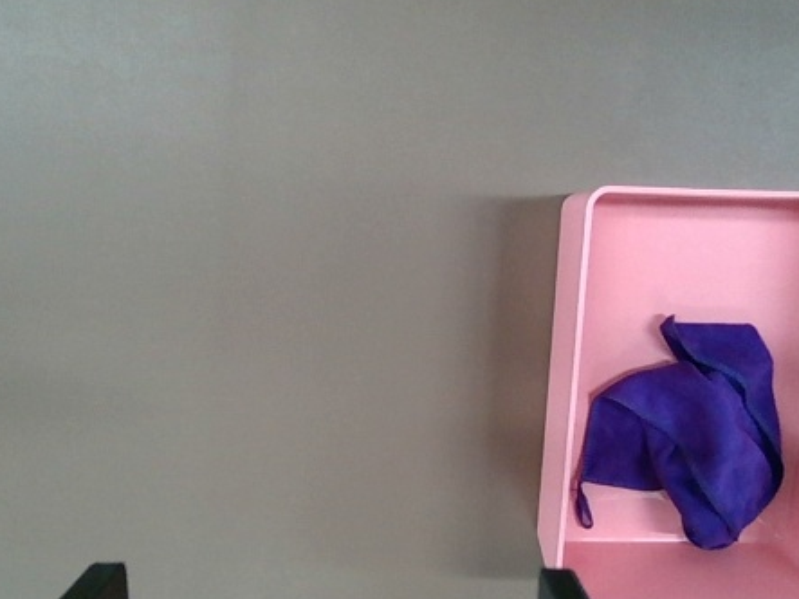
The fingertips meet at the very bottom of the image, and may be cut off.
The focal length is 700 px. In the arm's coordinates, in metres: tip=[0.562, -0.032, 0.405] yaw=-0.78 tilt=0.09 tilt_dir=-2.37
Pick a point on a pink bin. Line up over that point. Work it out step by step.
Pink bin: at (563, 383)
Spot straight below the gripper: (368, 298)
Offset right in the picture ≈ 0.145 m
Offset up in the picture ≈ -0.057 m
Picture right, in the arm's axes = (cos(yaw), sin(yaw)) = (cos(-0.78), sin(-0.78)) = (0.711, -0.703)
Picture up, in the arm's axes = (-sin(yaw), cos(yaw)) = (0.703, 0.711)
Move = offset right × picture right + offset up × picture up = 0.145 × (0.711, -0.703) + (-0.057) × (0.703, 0.711) = (0.063, -0.142) m
Goal = tip + move = (0.562, -0.032) + (0.063, -0.142) = (0.625, -0.174) m
Length of the move = √(0.063² + (-0.142)²) = 0.155 m
Lined up already (within 0.02 m)? 0.155 ≥ 0.02, so no
